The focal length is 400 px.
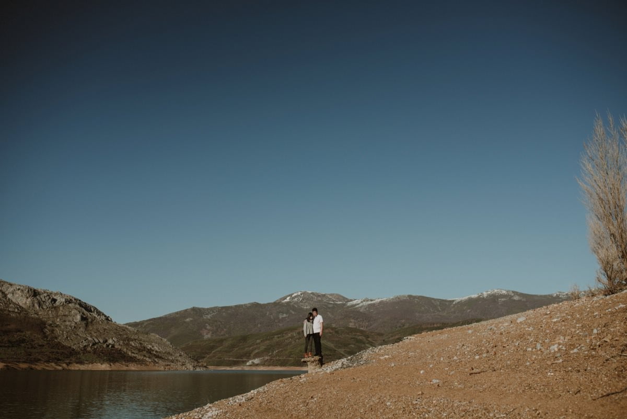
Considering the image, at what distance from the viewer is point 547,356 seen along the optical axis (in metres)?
15.3

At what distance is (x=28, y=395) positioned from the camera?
66.1 meters

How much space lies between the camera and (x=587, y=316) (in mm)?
17547

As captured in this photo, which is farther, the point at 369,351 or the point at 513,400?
the point at 369,351

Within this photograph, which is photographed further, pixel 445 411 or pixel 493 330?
pixel 493 330

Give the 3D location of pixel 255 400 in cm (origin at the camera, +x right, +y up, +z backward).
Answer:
(-307, -1004, -2128)

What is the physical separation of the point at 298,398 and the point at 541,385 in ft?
34.4

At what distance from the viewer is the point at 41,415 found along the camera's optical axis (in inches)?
1833

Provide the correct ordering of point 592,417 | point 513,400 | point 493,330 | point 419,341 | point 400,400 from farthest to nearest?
point 419,341, point 493,330, point 400,400, point 513,400, point 592,417

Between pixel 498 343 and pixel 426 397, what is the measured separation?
20.0 feet

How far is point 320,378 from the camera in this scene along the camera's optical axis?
2164cm

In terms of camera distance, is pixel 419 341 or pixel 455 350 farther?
pixel 419 341

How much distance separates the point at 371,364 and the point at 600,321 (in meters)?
11.5

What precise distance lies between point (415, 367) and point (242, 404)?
919cm

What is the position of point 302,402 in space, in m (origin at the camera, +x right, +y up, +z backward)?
(-0.51, -8.67, -18.19)

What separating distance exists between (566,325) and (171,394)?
79.3 meters

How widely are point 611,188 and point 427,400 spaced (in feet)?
62.4

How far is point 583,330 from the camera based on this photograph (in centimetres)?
1611

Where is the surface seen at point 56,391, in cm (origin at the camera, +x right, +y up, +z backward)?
(-4763, -3373, -7500)

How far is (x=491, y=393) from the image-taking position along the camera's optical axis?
13516 millimetres

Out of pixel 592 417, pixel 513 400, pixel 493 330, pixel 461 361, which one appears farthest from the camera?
pixel 493 330

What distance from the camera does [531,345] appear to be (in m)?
16.9

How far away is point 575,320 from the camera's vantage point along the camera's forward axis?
1770 cm
